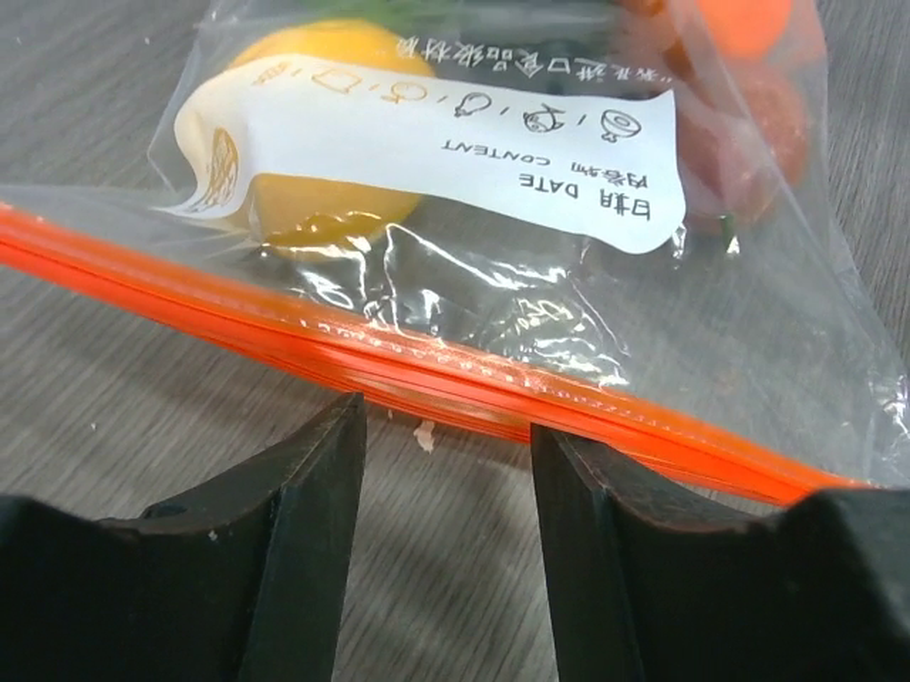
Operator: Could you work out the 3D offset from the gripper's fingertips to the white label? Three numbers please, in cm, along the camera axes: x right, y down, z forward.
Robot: (2.8, -5.6, -2.7)
